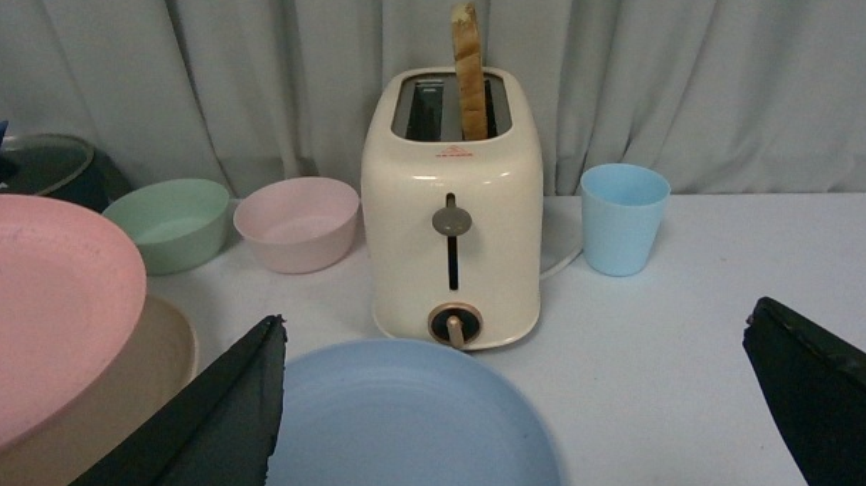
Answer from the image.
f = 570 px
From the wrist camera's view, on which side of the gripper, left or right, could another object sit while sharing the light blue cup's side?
right
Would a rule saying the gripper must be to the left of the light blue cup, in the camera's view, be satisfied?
yes
